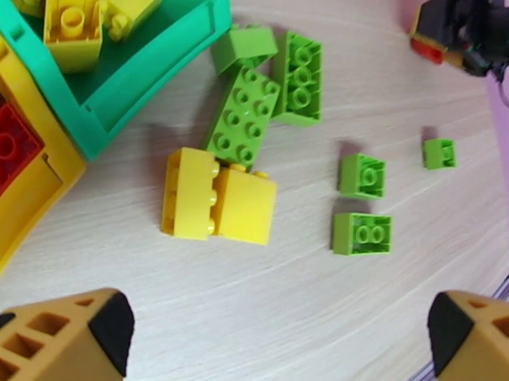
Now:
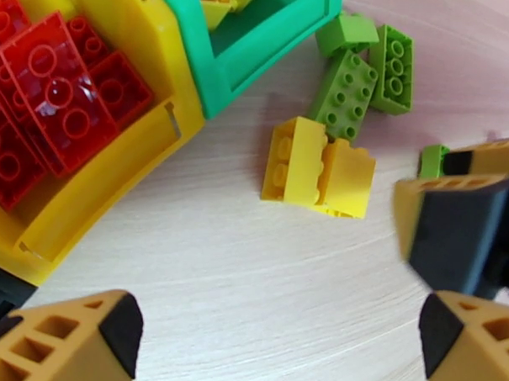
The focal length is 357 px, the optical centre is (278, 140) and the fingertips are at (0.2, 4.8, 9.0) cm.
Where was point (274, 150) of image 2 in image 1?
[168, 181]
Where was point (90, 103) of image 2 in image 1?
out of view
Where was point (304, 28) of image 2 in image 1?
[188, 49]
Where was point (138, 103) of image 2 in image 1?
[27, 155]
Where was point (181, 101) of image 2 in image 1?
[54, 151]
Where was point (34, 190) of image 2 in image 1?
out of view
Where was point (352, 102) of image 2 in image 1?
[248, 122]
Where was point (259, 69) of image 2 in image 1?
[138, 101]
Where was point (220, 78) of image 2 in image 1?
[91, 122]
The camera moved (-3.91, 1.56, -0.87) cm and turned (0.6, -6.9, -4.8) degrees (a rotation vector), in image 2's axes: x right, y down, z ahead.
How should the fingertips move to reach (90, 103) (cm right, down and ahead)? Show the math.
In image 1: out of view, so can't triangulate
Depth ≈ 13.9 cm
Right of the camera ≈ -8.3 cm
Down from the camera ≈ -1.7 cm
From the fingertips = (right, down, depth) − fingertips = (-8.3, -1.7, 13.9) − (0.2, 4.8, 9.0) = (-8.5, -6.5, 4.9) cm
If I closed now, would that point be between the fingertips? no
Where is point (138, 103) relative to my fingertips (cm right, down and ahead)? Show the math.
In image 1: (27, 155)
Lens distortion: too large to triangulate
Depth ≈ 16.8 cm
Right of the camera ≈ -7.0 cm
Down from the camera ≈ -1.9 cm
From the fingertips = (right, down, depth) − fingertips = (-7.0, -1.9, 16.8) − (0.2, 4.8, 9.0) = (-7.2, -6.7, 7.8) cm
If I closed now, would that point be between the fingertips? no
